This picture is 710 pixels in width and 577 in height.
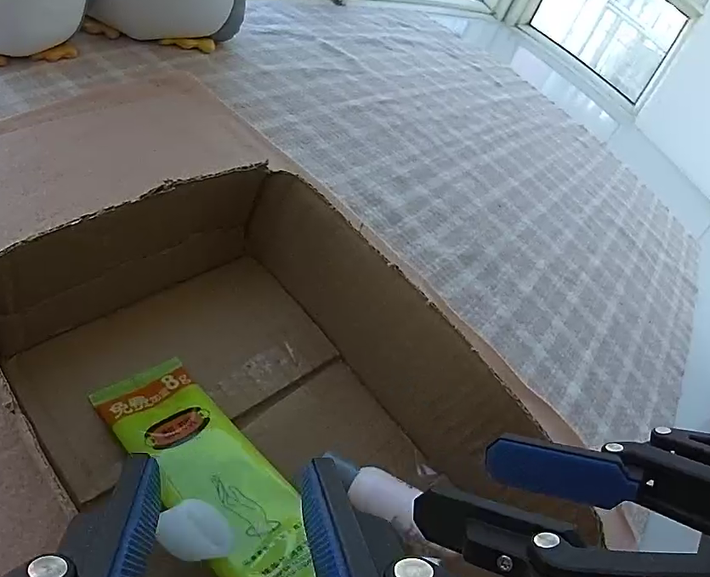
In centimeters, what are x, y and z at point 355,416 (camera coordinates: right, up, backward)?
(0.1, -6.3, -25.7)

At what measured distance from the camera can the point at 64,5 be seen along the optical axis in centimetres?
34.6

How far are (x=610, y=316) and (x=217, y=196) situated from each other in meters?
0.378

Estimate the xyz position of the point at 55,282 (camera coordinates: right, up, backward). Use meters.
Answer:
(-0.125, 0.004, -0.196)

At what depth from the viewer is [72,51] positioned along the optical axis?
382 mm

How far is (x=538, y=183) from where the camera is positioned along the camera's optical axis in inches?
22.34

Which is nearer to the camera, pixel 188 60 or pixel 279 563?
pixel 279 563

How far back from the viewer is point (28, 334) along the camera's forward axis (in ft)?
0.653

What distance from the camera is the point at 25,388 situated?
0.625 ft

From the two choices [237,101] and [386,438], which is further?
[237,101]

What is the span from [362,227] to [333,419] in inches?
6.09

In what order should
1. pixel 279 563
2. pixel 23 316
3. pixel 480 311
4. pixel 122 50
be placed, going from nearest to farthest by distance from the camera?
pixel 279 563 < pixel 23 316 < pixel 480 311 < pixel 122 50

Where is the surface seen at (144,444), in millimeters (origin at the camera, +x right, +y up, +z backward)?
(-79, -60, -182)

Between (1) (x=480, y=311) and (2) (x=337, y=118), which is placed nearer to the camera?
(1) (x=480, y=311)

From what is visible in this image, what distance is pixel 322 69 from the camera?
21.11 inches

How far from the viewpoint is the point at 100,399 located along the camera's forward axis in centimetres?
19.8

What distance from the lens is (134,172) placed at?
31.3 cm

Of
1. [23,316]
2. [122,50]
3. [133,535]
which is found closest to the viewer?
[133,535]

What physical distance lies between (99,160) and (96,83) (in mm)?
114

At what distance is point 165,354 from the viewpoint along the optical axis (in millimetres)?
233

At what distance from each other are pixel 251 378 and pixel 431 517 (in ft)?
0.404

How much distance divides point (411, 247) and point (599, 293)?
21.8cm

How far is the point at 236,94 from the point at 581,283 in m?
0.355
